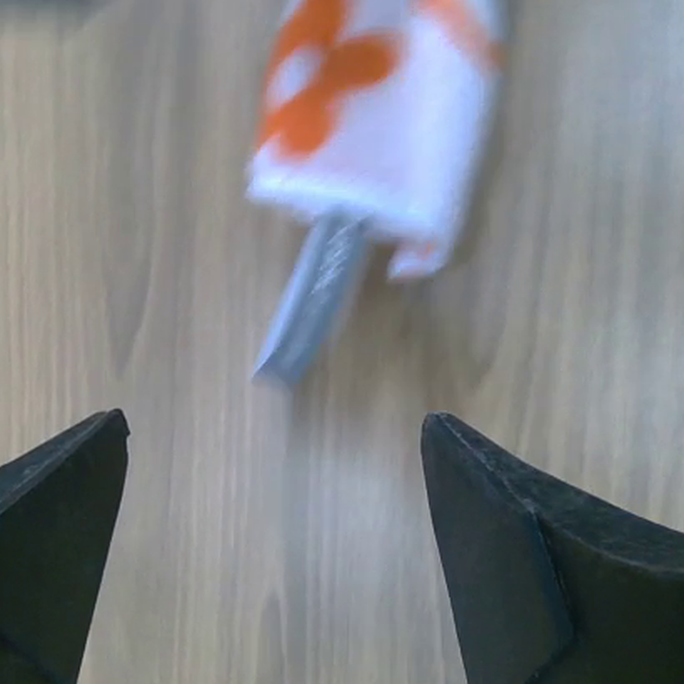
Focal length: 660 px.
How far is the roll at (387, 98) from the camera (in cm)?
17.9
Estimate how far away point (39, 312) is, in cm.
27.0
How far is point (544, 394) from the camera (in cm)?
21.5
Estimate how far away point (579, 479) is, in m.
0.214
